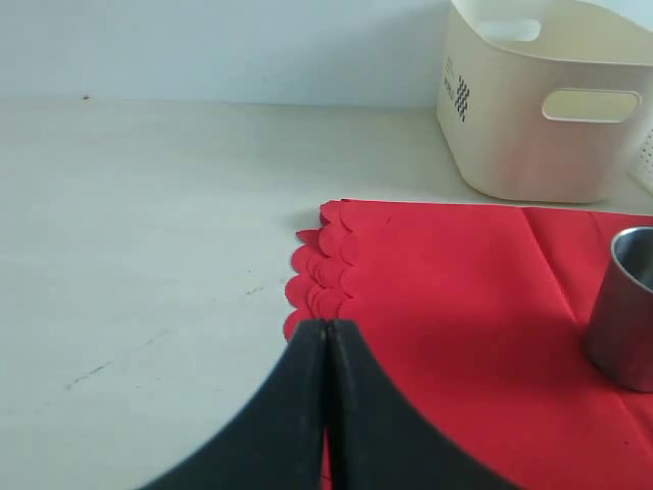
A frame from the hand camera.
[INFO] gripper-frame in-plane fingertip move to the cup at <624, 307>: Right: 0.165 m, then down: 0.071 m.
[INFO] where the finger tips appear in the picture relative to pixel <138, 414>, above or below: Above.
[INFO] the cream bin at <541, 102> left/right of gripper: Right.
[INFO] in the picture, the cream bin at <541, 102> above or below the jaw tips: Above.
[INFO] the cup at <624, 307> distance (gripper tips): 0.231 m.
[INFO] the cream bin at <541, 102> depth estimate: 0.424 m.
